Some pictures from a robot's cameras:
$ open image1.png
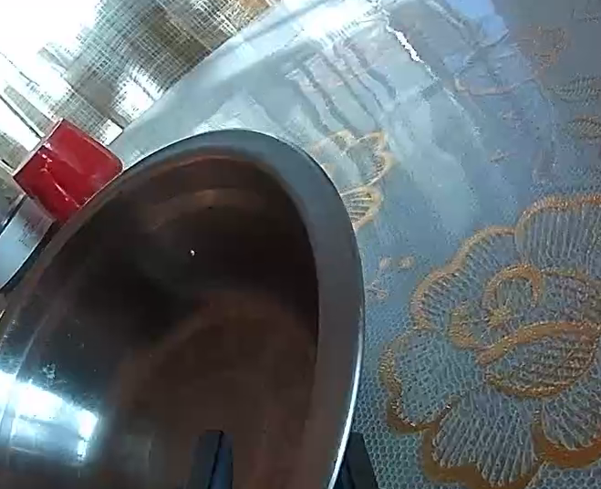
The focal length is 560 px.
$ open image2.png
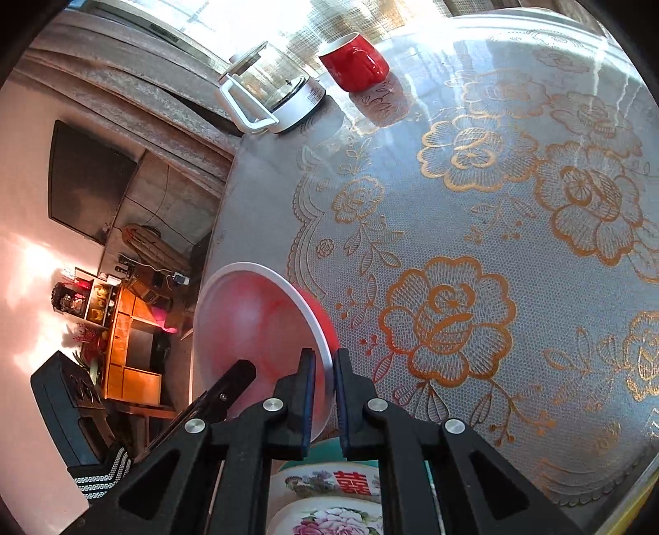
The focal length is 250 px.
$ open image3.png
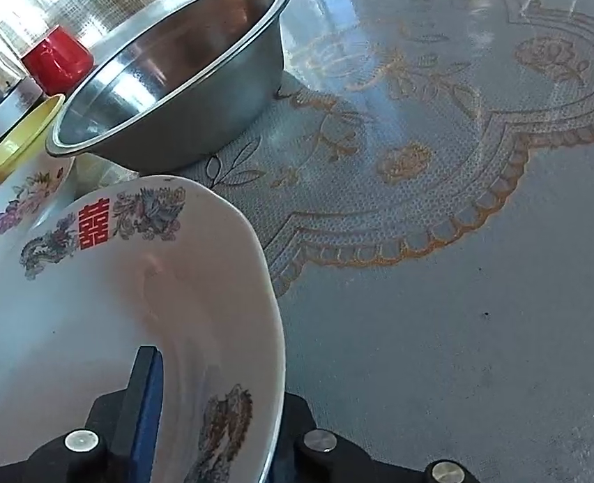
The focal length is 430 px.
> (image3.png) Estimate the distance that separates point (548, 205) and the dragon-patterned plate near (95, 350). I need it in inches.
About 6.9 inches apart.
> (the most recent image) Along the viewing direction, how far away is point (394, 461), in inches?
Estimated at 3.9 inches.
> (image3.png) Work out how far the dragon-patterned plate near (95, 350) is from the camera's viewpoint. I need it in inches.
Depth: 6.1 inches.
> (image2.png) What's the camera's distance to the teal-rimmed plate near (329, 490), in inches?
Roughly 4.5 inches from the viewpoint.
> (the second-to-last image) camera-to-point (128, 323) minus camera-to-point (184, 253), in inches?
Roughly 13.3 inches.
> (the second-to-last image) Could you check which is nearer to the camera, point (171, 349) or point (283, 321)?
Point (283, 321) is the nearer one.
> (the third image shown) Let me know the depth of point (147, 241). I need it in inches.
6.0 inches from the camera.
